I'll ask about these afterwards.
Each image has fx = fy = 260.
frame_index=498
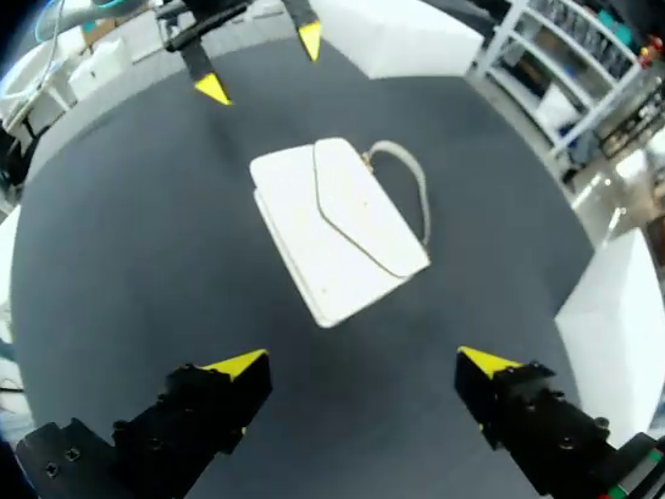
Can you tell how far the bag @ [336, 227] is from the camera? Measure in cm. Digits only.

25.9

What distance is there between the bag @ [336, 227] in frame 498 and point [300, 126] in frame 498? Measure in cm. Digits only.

22.1

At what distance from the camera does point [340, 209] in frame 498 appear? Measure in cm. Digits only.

26.8

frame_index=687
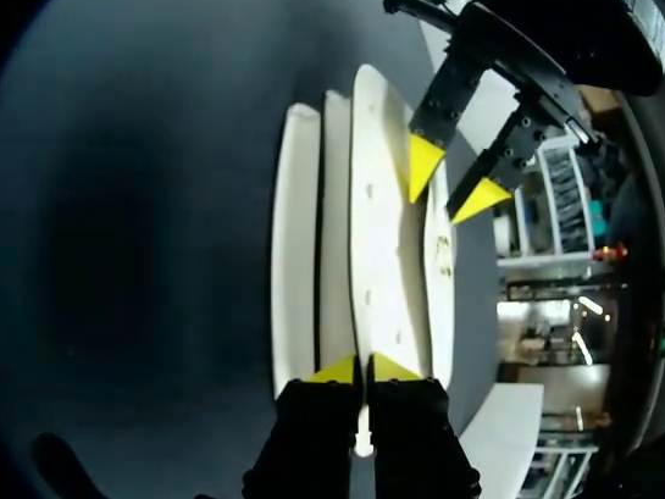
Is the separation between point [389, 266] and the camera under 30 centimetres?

yep

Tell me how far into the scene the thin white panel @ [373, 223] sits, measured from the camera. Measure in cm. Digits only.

12.2

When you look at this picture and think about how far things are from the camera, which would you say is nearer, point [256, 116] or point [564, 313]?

point [256, 116]

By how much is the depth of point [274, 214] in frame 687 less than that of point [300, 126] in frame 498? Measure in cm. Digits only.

24.0

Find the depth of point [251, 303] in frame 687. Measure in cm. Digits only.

12.7

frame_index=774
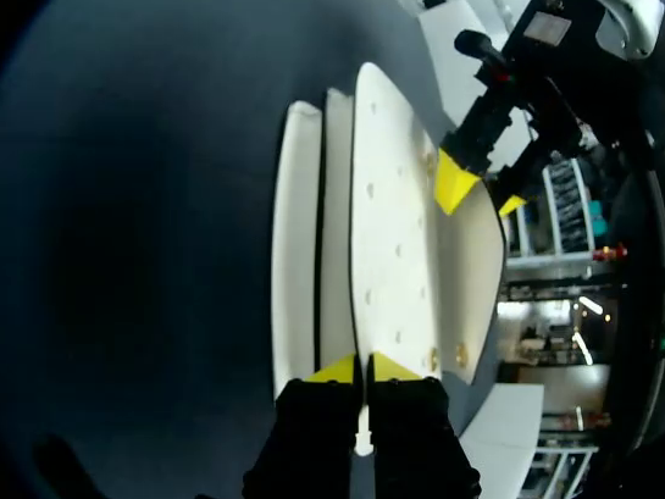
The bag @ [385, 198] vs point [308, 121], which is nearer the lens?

bag @ [385, 198]

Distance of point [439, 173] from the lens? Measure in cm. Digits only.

16.7

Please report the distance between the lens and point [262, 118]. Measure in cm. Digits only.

13.7

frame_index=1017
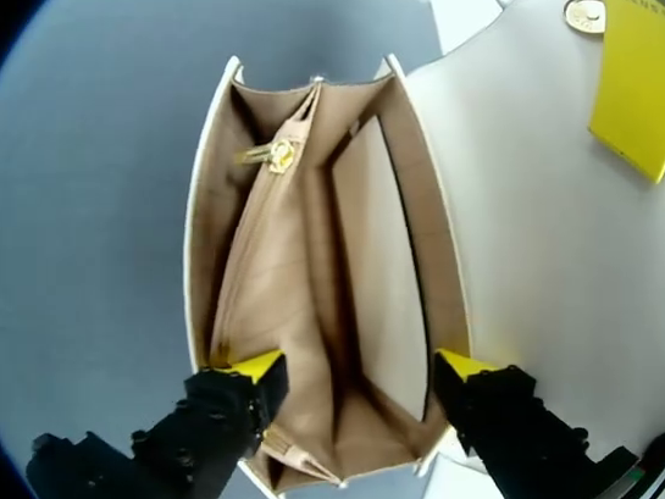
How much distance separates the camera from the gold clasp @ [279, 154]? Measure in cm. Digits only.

9.3

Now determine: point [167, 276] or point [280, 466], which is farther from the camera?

point [167, 276]

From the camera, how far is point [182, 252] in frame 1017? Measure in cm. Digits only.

15.1

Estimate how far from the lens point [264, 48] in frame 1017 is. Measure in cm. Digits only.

17.8

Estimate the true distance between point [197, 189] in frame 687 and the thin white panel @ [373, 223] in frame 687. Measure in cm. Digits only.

8.8

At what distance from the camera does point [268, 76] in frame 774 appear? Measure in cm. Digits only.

14.1

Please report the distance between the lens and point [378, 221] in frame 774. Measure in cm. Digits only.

12.0

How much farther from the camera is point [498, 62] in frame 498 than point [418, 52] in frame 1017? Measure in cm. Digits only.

154.3

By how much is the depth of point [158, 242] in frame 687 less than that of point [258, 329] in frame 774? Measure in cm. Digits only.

3.0

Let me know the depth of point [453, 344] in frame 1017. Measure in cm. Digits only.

9.0

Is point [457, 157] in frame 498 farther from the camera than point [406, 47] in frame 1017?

yep

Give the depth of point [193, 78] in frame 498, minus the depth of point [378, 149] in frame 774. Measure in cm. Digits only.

4.6

